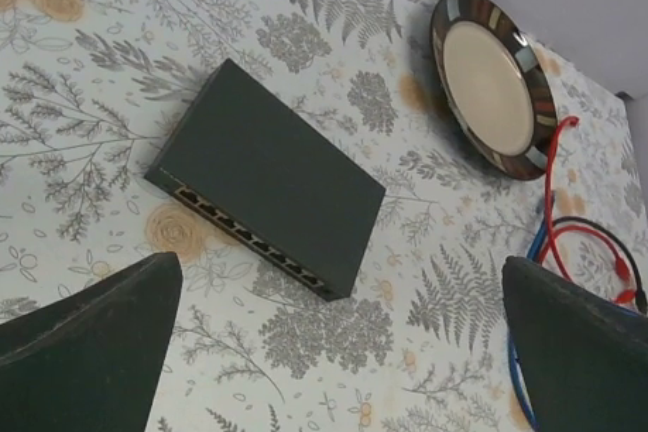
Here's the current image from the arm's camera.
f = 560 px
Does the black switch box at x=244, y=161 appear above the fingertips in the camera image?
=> yes
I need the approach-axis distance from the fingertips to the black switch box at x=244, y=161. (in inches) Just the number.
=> 6.7
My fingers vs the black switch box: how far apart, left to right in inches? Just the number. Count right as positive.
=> -2.6
